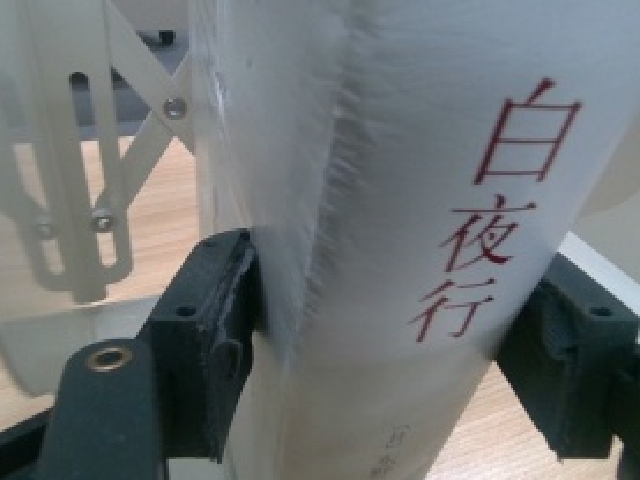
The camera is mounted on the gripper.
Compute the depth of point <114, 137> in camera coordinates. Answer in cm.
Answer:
I'd estimate 19.7 cm.
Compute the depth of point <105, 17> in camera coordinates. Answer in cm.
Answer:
I'd estimate 17.1 cm.
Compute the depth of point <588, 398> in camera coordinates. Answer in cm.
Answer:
I'd estimate 7.4 cm.
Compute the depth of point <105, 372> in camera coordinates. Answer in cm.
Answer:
I'd estimate 6.2 cm.
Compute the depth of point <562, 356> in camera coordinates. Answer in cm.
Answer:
I'd estimate 7.5 cm.
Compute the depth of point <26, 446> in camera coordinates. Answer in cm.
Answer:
I'd estimate 6.3 cm.
